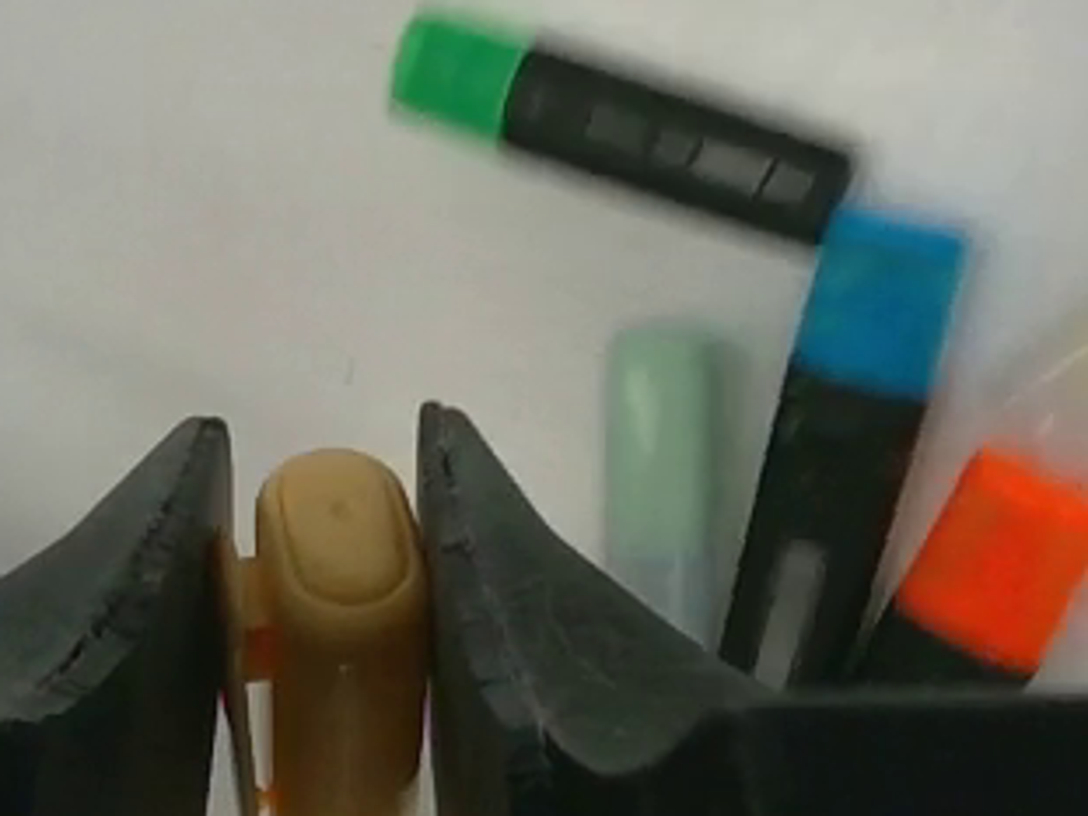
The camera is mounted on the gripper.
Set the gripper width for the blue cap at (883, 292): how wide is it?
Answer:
Maybe 1.0 in.
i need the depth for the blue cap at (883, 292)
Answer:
Looks like 10.4 in.
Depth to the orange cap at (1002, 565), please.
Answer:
Around 9.8 in.
